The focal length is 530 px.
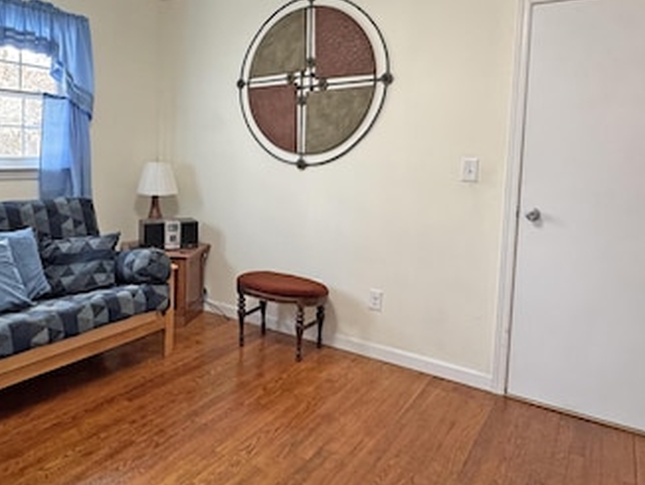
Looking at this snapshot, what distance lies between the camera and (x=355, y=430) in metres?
2.50

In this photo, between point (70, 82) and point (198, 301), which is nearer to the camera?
point (70, 82)

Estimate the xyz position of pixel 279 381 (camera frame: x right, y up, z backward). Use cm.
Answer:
(-25, -72, -292)

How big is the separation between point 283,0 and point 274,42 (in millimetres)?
273

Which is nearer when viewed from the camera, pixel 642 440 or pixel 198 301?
pixel 642 440

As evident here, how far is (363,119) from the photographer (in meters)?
3.20

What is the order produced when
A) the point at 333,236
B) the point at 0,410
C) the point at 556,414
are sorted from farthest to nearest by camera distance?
the point at 333,236 > the point at 556,414 > the point at 0,410

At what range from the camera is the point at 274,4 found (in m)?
3.38

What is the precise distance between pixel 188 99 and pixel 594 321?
288 centimetres

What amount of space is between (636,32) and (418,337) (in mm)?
1841

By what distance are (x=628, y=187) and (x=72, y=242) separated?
2838 mm

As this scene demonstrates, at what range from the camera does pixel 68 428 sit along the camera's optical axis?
7.38 ft

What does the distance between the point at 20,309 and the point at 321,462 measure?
4.99 ft

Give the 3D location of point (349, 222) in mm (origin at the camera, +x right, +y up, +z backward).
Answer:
(138, 139, -3353)

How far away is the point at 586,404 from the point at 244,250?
2.16 metres

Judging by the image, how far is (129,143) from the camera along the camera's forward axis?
3.76 metres

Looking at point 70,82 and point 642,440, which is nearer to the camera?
point 642,440

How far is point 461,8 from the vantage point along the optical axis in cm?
285

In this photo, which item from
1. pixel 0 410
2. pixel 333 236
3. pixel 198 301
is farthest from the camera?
pixel 198 301

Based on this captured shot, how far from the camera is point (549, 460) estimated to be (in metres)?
2.42

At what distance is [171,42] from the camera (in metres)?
3.85

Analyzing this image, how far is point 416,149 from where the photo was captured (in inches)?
121

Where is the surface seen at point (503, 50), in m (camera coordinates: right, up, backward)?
(0.89, 0.99, -2.77)
